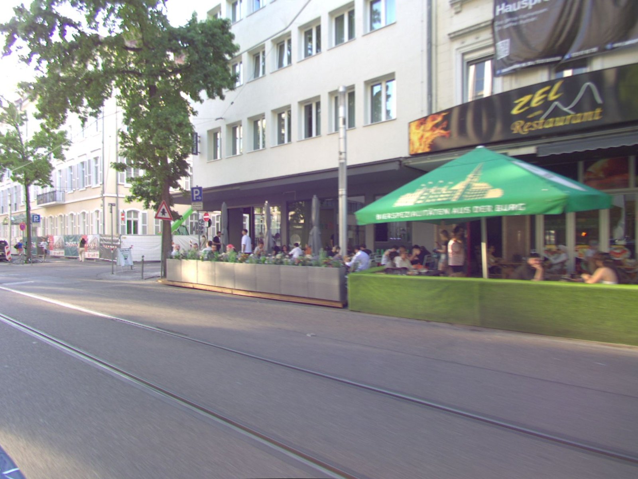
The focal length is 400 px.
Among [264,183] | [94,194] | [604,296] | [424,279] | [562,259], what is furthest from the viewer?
[94,194]

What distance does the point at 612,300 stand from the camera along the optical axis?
20.1 ft

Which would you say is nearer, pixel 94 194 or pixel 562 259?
pixel 562 259

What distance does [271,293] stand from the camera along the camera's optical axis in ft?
34.6

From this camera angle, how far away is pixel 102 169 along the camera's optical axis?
95.8 feet

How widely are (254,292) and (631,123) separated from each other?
9.34 meters

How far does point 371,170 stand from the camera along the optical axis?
12.1 m

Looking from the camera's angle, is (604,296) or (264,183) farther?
(264,183)

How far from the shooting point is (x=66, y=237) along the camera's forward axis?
32.2 m

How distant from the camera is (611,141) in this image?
851cm

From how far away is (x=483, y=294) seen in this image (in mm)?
7154

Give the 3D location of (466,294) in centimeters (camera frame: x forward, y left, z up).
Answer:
(738, -265, -97)

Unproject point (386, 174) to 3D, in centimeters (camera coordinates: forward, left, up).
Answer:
(1293, -217, 204)

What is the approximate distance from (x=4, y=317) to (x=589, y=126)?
12931mm

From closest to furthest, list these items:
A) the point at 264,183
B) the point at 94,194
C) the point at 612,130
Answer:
the point at 612,130, the point at 264,183, the point at 94,194

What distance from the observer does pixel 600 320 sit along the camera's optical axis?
6226mm

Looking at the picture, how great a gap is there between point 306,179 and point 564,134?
7420 millimetres

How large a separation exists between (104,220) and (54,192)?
11.1m

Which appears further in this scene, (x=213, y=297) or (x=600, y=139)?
(x=213, y=297)

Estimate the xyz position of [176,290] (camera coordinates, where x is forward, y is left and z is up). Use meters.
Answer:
(13.12, 4.81, -1.66)

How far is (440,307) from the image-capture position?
7.68 metres

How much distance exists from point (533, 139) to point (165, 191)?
41.1 ft

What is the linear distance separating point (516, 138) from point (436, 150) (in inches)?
76.0
